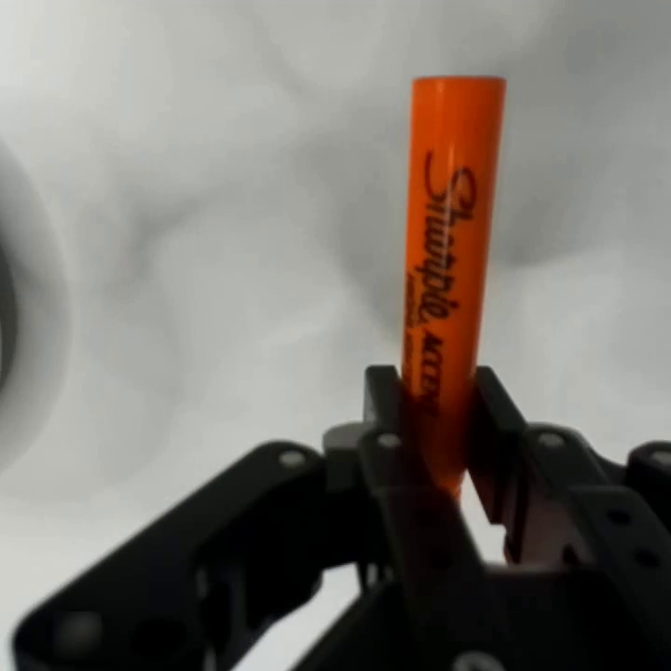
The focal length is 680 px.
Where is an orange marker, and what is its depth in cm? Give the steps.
Pixel: (453, 234)
Endpoints: (405, 282), (482, 289)
Apparent size = √((482 − 405)² + (289 − 282)²) = 77 px
Real size ≈ 1.6 cm
Distance from the camera = focal length × real size ÷ apparent size = 680 × 1.6 ÷ 77 = 14.1 cm
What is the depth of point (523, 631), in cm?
8.4
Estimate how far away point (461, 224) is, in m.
0.14
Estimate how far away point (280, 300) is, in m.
0.26
